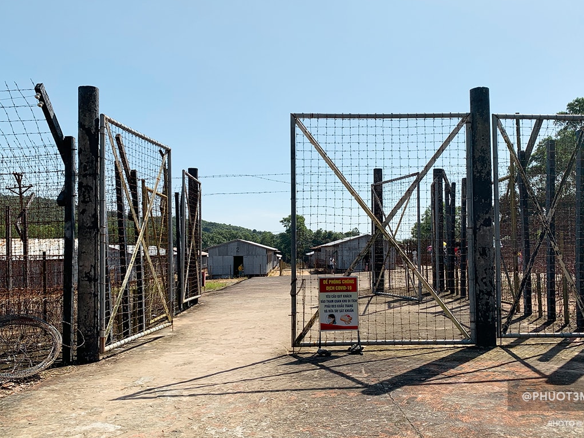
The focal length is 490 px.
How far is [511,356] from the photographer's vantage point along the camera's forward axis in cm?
674

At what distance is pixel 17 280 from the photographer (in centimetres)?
1913

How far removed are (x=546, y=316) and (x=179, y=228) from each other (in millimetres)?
9387

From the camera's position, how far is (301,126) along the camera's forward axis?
24.9 feet

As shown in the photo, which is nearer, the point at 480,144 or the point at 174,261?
the point at 480,144

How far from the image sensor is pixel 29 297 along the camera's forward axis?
32.0 ft

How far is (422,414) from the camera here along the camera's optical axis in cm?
452

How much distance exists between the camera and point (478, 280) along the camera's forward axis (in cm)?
738

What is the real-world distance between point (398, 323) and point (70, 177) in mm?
6794

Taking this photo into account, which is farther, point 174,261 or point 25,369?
point 174,261

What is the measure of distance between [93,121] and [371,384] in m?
5.48

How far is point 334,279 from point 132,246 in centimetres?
495

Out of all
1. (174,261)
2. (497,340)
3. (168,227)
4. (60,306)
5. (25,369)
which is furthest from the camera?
(174,261)

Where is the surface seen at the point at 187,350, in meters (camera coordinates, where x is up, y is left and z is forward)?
(-2.10, 1.65, 7.90)

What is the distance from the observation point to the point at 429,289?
23.6 feet

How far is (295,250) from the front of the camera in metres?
7.49

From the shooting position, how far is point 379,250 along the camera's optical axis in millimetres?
17398

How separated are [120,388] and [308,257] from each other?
153 ft

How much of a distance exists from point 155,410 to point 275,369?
6.31ft

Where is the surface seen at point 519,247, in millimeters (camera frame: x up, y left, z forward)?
(-741, -5970, 12687)

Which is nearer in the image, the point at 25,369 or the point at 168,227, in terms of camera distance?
the point at 25,369

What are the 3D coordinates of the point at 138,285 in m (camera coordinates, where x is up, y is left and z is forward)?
(-1.26, 2.90, 9.42)

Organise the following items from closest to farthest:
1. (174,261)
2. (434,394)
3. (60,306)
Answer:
1. (434,394)
2. (60,306)
3. (174,261)
